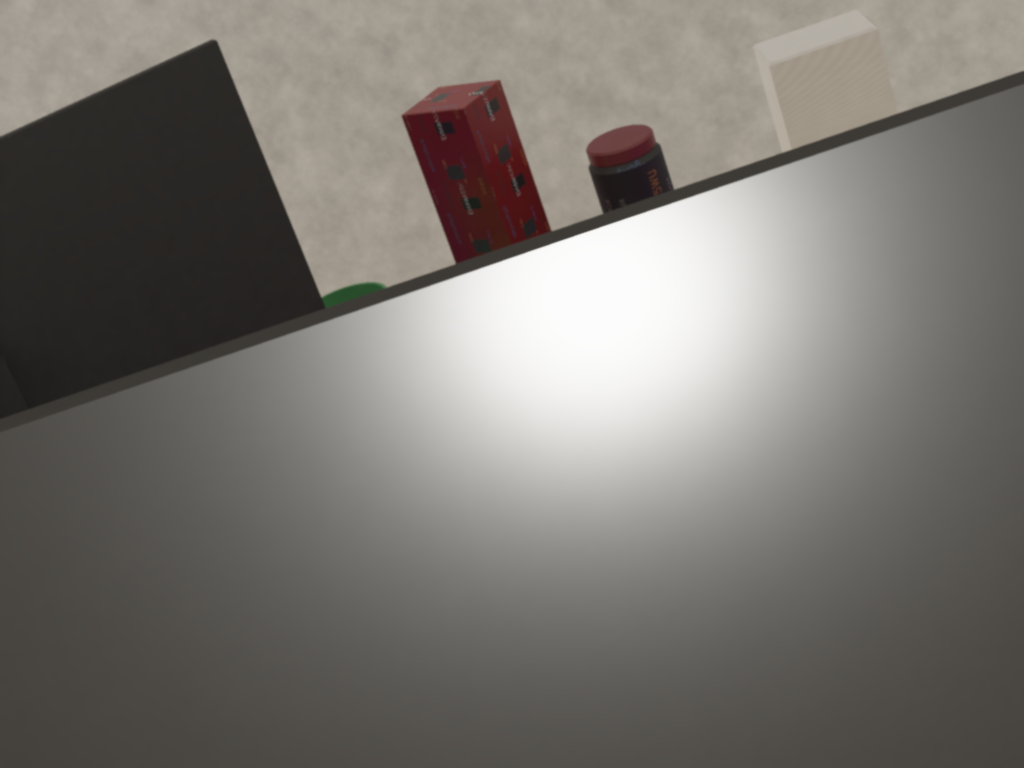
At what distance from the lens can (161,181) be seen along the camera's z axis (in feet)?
4.388

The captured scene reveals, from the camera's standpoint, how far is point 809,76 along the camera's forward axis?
3095 mm

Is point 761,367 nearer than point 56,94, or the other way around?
point 761,367

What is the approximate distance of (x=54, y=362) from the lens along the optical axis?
4.371 ft

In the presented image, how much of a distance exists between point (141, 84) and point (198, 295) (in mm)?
161

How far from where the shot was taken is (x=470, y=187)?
68.63 inches

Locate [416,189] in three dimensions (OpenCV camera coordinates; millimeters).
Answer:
(-212, -431, 4109)

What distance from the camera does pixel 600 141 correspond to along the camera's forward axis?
1.780 meters

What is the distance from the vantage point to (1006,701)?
1.192 m

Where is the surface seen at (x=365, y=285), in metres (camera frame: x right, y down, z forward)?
(-0.139, -0.093, 1.755)

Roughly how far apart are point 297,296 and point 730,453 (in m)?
0.441

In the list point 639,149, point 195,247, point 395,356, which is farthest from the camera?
point 639,149

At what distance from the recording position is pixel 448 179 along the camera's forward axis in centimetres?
175.2

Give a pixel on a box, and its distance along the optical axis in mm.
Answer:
(475, 168), 1727 mm

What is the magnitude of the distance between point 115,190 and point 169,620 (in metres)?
0.358

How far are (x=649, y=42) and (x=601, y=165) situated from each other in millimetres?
2198

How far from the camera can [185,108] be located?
1.333 m
